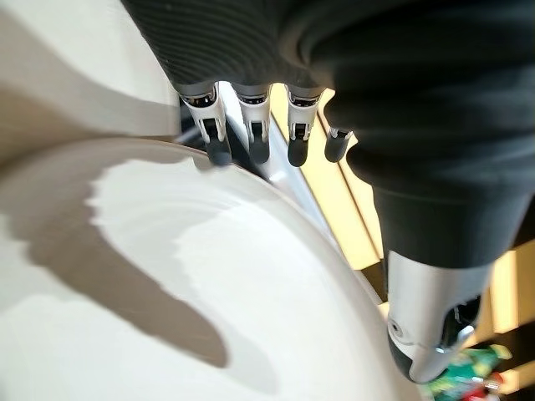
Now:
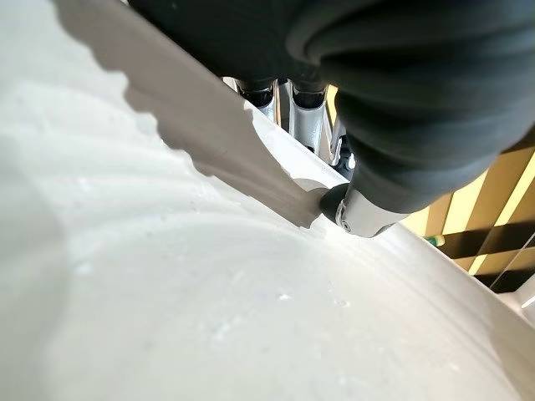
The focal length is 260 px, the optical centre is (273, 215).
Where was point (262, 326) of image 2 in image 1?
out of view
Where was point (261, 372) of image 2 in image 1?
out of view
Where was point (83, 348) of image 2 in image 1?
out of view
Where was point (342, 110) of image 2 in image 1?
on the gripper
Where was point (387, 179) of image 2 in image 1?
on the gripper
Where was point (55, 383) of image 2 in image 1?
out of view
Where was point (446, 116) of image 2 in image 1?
on the gripper
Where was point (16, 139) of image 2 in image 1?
out of view
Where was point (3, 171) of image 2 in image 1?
out of view
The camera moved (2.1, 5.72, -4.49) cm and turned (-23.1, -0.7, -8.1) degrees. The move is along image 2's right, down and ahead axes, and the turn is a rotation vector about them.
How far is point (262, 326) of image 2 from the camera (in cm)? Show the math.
Same point in image 1: out of view, so can't triangulate
Depth by eye: about 10.3 cm
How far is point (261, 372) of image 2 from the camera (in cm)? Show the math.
Same point in image 1: out of view, so can't triangulate
Depth by eye: about 9.1 cm
